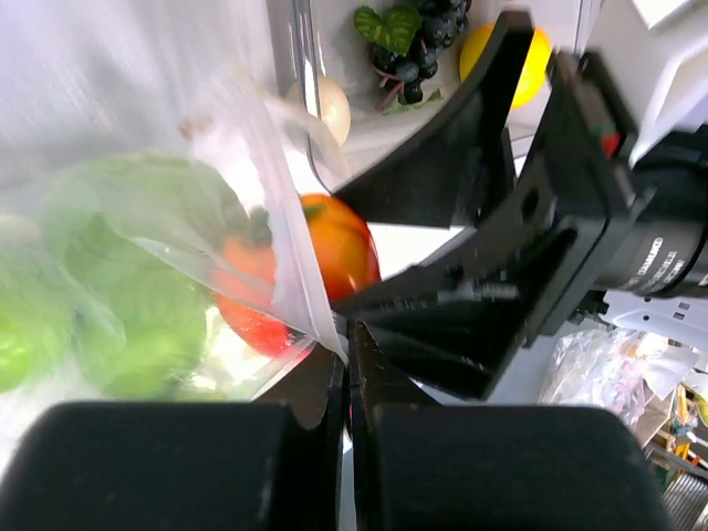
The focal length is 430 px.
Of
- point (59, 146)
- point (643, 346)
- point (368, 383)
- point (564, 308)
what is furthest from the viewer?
point (643, 346)

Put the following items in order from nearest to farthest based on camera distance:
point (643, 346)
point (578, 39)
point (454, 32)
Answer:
point (454, 32)
point (578, 39)
point (643, 346)

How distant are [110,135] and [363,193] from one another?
179mm

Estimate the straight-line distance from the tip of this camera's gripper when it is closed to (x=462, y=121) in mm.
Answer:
98

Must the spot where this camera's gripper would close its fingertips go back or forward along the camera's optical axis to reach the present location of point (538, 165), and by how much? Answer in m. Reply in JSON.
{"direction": "back", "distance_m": 0.043}

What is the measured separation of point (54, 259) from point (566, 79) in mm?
300

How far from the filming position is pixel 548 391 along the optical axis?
2.490 feet

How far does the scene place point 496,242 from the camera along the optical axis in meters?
0.116

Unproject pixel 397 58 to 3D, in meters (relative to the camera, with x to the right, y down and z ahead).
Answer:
(0.033, -0.168, 0.340)

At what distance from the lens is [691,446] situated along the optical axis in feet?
10.531

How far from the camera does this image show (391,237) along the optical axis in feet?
1.460

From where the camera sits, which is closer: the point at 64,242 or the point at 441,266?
the point at 441,266

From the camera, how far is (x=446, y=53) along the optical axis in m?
0.410

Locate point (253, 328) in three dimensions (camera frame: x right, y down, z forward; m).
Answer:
(-0.042, 0.024, 0.178)

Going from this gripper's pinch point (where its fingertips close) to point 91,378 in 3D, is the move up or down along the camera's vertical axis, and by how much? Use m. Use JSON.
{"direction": "down", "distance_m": 0.054}

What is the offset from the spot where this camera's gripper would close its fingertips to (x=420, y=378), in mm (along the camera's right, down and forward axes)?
(28, 25, 24)

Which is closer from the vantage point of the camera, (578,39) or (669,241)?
(669,241)

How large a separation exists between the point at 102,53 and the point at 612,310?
19.27 inches

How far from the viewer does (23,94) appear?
0.242 meters

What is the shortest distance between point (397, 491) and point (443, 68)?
442 mm

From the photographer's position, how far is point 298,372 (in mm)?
93

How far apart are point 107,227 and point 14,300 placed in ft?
0.236

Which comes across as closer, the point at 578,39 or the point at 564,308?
the point at 564,308

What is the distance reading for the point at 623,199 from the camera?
96 millimetres

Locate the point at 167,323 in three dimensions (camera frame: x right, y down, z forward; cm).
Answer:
(-12.2, 3.5, 27.9)

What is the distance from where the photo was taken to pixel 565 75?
5.25 inches

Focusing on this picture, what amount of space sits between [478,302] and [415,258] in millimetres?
332
